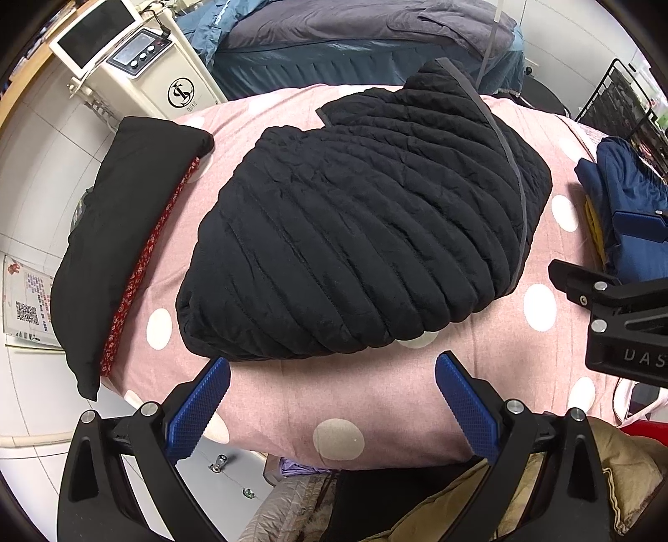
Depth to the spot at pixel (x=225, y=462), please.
78.4 centimetres
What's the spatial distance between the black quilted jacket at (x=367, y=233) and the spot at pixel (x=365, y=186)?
4.6 centimetres
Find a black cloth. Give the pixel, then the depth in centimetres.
(x=125, y=217), 33.5 centimetres
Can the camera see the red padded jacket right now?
No
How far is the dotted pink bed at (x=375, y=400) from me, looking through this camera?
30.6 centimetres
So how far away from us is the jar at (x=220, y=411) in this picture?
I can't find the jar in this picture.
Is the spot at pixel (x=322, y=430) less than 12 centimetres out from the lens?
No
